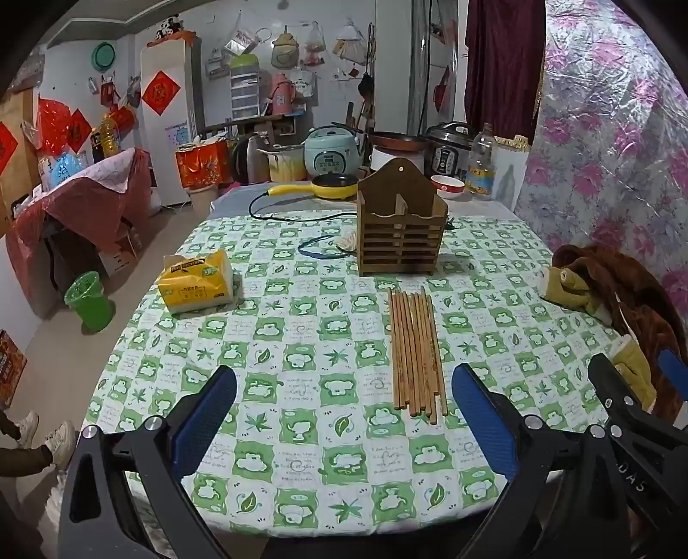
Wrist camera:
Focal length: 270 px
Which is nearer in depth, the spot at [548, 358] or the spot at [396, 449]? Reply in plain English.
Pretty sure it's the spot at [396, 449].
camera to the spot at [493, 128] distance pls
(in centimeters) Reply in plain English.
Somewhere near 84.8 cm.
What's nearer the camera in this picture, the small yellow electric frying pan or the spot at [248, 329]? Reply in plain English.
The spot at [248, 329] is closest.
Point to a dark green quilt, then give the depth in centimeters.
There isn't a dark green quilt in this view.
